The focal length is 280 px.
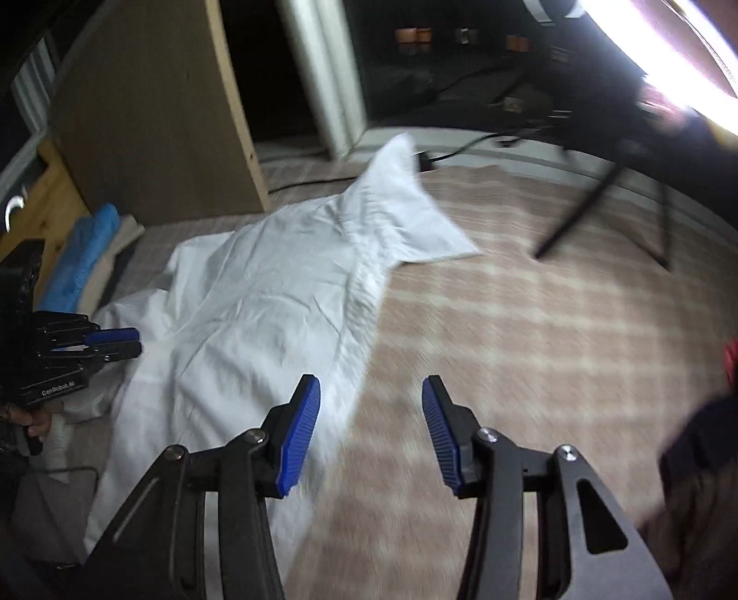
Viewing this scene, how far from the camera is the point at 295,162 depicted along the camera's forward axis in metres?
0.360

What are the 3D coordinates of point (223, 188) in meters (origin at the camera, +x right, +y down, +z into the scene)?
(-0.193, -0.158, 0.318)

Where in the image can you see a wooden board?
[151,116]

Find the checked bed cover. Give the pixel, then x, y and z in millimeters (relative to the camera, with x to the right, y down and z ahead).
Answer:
(530, 322), at (120, 11, 186)

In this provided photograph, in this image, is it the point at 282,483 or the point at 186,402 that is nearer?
the point at 282,483

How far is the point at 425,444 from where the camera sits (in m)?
0.161

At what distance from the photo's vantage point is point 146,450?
0.565ft

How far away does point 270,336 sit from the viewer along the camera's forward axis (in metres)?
0.209

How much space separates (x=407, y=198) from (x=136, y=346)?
0.978ft

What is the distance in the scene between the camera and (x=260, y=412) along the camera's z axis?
0.589ft

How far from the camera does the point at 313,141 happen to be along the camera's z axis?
15.02 inches

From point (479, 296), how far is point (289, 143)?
1.253ft

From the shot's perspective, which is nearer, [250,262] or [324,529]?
[324,529]

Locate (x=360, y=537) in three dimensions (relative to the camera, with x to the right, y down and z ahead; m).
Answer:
(-0.005, 0.145, 0.135)

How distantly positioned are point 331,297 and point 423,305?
7.0 cm

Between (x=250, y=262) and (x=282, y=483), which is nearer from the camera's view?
(x=282, y=483)

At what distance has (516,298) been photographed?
0.647 feet

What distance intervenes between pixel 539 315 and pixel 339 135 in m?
0.328

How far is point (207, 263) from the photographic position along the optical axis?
0.270 m
